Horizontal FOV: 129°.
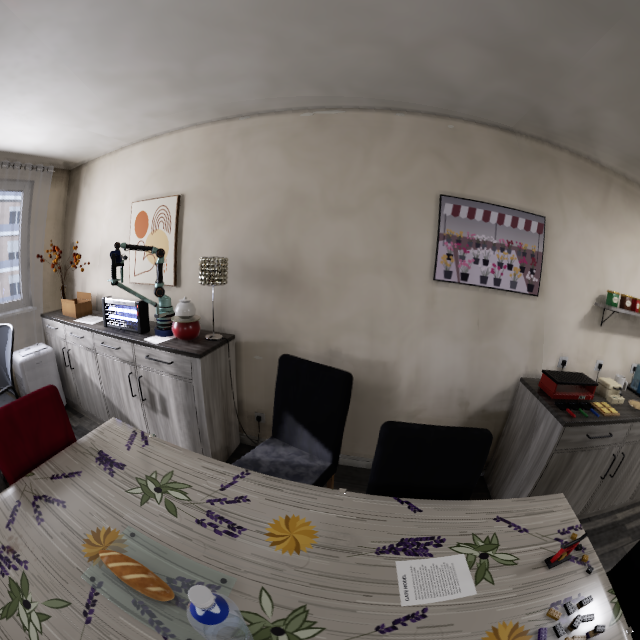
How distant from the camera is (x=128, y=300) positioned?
167.3cm

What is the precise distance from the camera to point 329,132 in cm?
151.7

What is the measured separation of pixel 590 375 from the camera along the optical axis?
1.45 meters

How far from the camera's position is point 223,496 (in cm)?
76.1

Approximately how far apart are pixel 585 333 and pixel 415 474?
169.6 cm

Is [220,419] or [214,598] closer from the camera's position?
[214,598]

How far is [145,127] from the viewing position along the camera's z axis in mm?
1542

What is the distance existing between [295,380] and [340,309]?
0.54 meters

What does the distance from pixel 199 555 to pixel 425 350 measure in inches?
62.27

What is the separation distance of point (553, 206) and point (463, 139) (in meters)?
0.73

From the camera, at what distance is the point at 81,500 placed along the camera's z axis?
0.56 metres

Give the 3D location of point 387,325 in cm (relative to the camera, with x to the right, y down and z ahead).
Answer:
(41.2, 3.4, 170.8)

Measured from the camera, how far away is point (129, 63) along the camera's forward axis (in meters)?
0.76

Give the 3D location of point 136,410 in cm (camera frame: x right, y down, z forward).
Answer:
(-137.7, 67.9, 176.0)

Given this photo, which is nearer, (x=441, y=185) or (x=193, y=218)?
(x=441, y=185)

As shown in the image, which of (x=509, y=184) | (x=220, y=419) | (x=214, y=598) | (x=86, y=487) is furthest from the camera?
(x=220, y=419)

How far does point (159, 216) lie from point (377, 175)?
160.1 centimetres

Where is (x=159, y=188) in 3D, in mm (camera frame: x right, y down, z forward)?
(-1259, -1031, 1827)

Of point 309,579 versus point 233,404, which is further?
point 233,404

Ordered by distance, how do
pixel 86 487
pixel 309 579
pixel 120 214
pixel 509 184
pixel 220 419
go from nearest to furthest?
pixel 309 579, pixel 86 487, pixel 509 184, pixel 220 419, pixel 120 214

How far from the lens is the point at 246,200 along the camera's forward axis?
171.7 centimetres

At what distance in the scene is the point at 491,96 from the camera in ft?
3.21

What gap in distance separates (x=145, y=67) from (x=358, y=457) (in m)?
2.81
